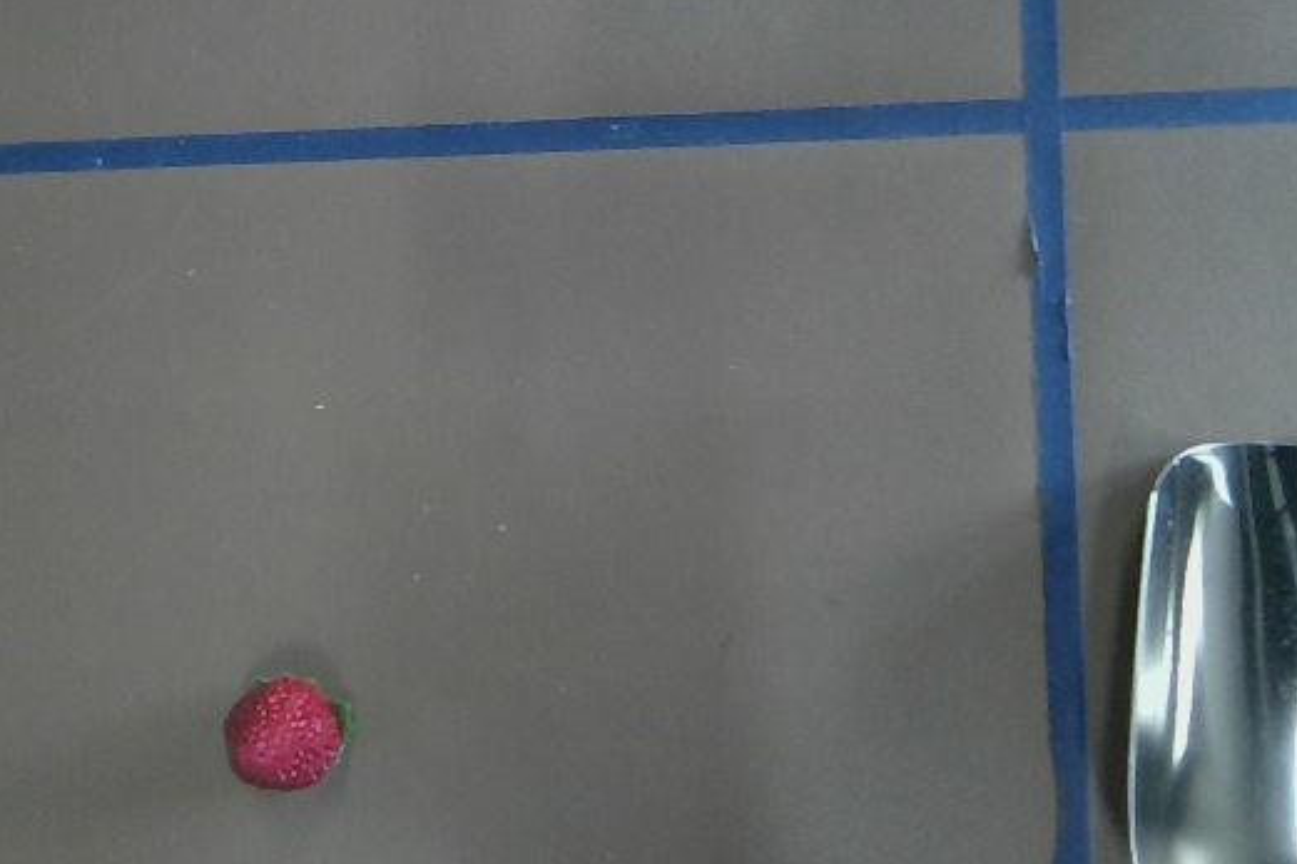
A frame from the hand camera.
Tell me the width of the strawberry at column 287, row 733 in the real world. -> Close to 32 millimetres.
